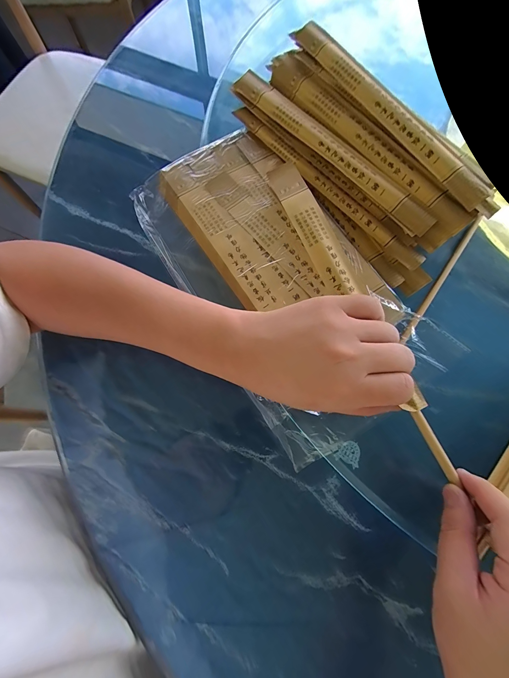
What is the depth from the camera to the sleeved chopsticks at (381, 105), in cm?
27.7
